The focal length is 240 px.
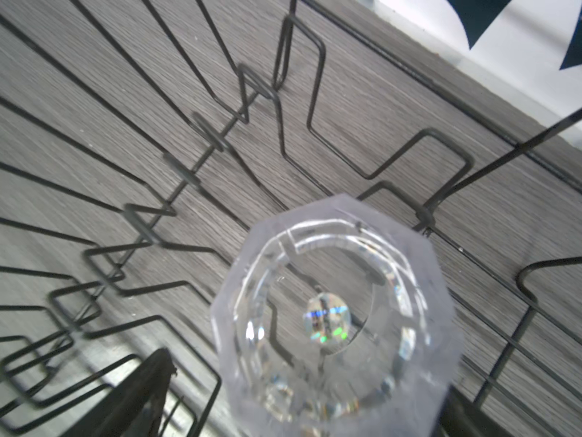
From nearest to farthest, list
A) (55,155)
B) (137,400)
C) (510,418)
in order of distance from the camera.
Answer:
(137,400)
(510,418)
(55,155)

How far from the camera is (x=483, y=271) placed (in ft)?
0.58

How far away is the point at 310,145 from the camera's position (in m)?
0.19

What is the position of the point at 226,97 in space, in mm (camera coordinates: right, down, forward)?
(-53, -92, 197)

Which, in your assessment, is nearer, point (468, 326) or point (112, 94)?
point (468, 326)

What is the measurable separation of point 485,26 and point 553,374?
0.811ft

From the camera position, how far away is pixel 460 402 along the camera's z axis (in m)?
0.07

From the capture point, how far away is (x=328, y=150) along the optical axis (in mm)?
191

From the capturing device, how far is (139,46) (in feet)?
0.67

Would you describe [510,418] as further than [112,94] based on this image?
No

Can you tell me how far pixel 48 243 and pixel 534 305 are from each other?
13.89 inches

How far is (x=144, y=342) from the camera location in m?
0.17

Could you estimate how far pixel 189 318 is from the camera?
17.2 centimetres

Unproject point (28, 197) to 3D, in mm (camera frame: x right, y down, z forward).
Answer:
(-208, -16, 187)

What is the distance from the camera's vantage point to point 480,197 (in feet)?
0.61

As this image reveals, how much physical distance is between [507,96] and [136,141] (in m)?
0.31

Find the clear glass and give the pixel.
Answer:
(329, 314)

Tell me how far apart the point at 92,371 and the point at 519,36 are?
0.40 metres
